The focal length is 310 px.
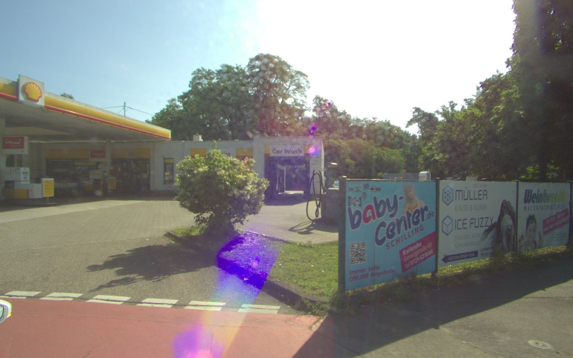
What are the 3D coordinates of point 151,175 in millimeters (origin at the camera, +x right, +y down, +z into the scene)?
(-11915, -262, 26862)

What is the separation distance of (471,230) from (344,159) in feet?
191

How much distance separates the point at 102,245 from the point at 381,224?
7177 mm

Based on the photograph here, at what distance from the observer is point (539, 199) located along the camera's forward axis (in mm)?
6555

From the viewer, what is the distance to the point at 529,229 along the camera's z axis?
6346mm

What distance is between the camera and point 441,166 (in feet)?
83.4

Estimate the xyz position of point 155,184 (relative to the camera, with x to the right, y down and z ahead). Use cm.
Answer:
(-1138, 45, 2650)

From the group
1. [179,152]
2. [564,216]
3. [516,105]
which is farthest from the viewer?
[179,152]

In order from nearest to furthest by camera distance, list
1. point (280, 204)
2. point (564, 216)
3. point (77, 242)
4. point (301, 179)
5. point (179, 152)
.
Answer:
point (564, 216), point (77, 242), point (280, 204), point (179, 152), point (301, 179)

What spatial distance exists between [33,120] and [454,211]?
2252cm

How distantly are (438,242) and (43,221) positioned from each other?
13.8m

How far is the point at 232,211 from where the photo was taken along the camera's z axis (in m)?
7.65

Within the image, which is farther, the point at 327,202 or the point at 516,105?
the point at 516,105

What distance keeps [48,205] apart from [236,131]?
2883 cm

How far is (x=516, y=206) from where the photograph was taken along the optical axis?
6.09m

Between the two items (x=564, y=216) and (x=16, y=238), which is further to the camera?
(x=16, y=238)

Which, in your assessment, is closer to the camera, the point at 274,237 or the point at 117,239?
the point at 274,237

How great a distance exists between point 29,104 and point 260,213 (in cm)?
1299

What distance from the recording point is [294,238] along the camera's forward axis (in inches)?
334

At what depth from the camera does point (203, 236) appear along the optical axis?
8.38 metres

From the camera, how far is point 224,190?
725 centimetres

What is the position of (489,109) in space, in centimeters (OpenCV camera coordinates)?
(1235, -408, 1891)

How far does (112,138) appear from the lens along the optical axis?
26.3 meters
